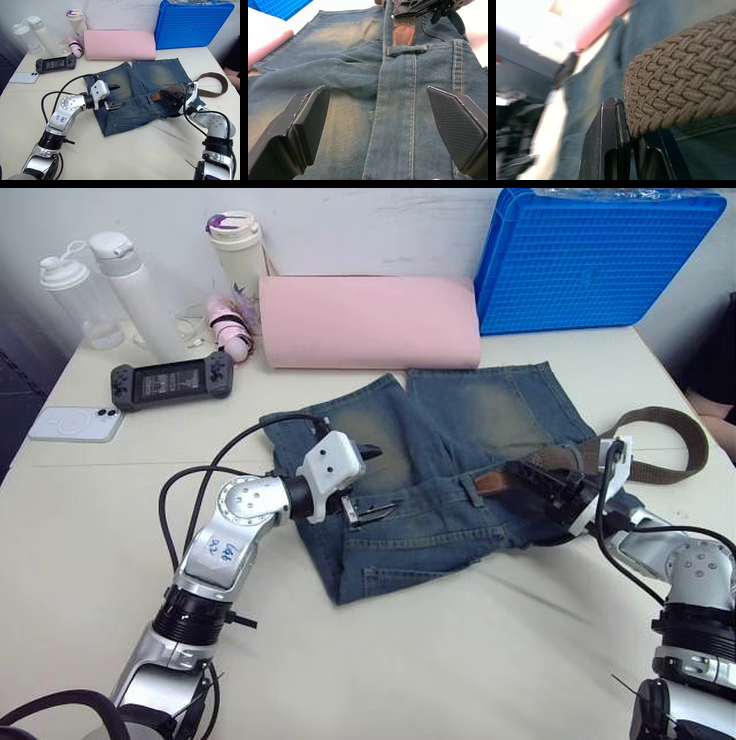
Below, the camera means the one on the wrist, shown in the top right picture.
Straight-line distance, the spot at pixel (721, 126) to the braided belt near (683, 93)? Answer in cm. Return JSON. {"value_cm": 7.1}
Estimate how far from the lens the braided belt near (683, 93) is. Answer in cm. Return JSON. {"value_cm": 5.3}
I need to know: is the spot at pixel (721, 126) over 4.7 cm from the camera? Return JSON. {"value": true}
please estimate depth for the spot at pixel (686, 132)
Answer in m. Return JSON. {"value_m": 0.112}
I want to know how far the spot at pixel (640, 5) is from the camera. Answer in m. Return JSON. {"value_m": 0.290}
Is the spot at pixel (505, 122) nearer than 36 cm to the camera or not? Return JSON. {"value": true}
